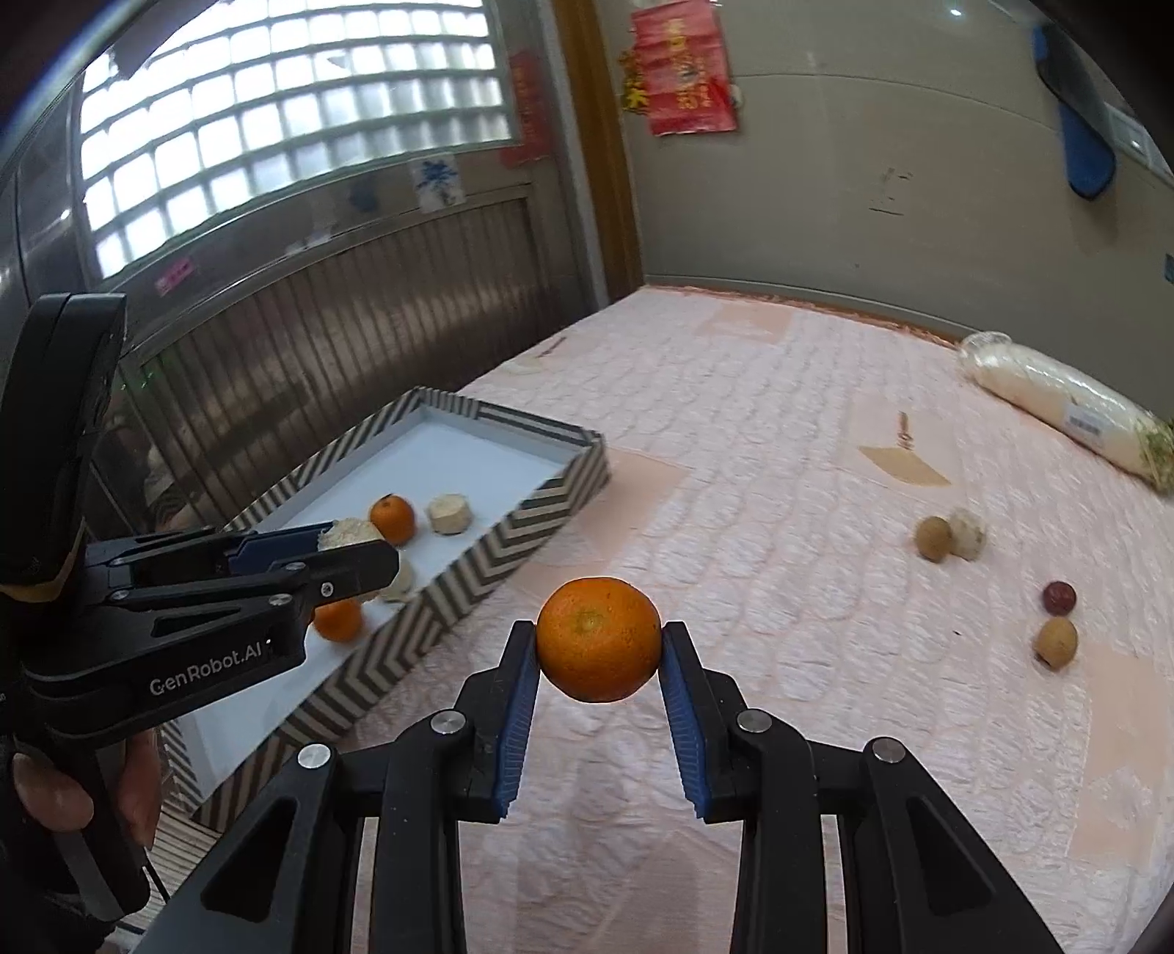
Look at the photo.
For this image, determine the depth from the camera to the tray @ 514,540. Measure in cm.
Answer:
Approximately 24.3cm.
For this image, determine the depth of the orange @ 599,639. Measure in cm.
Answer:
Approximately 10.6cm.
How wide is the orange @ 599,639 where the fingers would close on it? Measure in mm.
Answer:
I'd put it at 32mm.
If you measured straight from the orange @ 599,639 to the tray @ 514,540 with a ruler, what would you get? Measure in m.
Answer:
My estimate is 0.144m.
